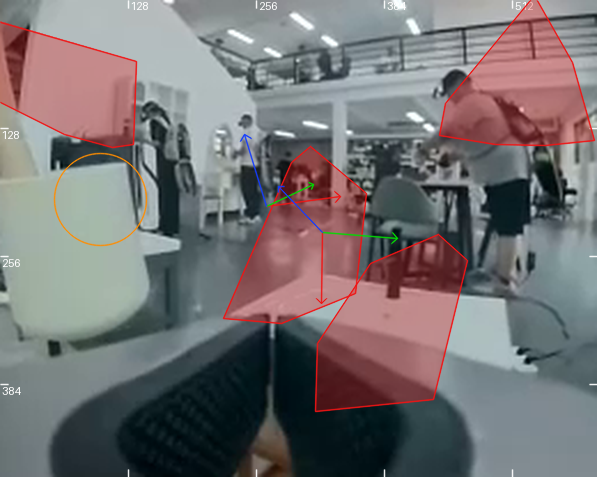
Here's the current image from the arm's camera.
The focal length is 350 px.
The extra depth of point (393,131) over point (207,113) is 2.9 m.
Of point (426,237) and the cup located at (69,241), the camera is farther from point (426,237).
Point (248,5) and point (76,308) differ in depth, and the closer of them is point (76,308).
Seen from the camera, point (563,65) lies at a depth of 4.7 m.
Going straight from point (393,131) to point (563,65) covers 3.9 m.
